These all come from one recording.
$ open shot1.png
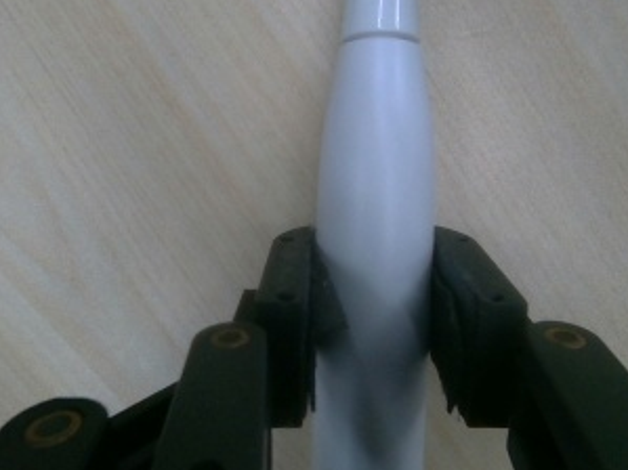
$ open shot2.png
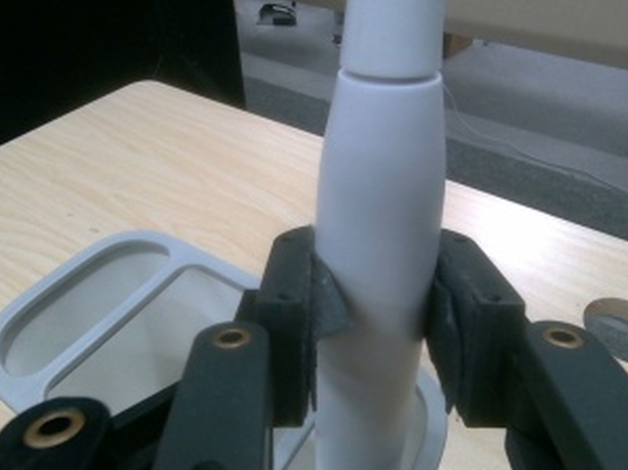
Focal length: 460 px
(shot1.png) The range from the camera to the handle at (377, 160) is 8.3 cm.
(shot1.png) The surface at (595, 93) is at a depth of 11.2 cm.
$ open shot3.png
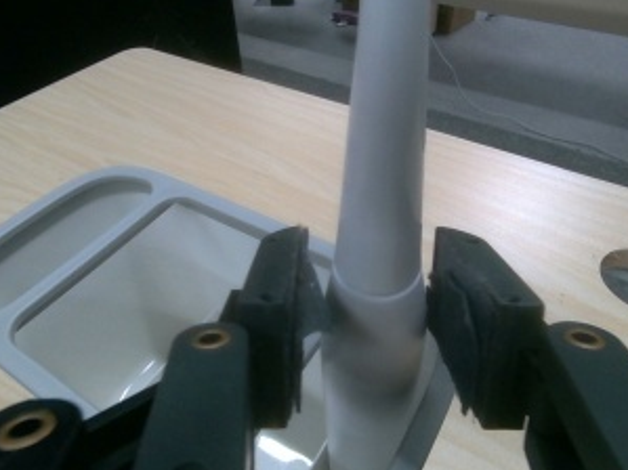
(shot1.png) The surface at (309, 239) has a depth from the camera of 9.5 cm.
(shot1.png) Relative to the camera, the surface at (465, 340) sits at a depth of 7.5 cm.
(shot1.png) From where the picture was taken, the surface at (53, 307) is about 12.5 cm away.
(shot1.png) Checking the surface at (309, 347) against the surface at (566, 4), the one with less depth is the surface at (309, 347).
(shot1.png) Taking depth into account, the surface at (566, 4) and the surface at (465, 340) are 8.9 cm apart.
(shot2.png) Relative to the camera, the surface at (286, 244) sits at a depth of 9.5 cm.
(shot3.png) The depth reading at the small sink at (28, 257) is 15.5 cm.
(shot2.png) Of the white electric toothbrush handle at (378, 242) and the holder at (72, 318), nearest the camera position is the white electric toothbrush handle.
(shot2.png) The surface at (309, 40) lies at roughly 231.6 cm from the camera.
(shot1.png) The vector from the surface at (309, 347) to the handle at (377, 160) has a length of 3.5 cm.
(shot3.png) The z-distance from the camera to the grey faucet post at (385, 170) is 7.7 cm.
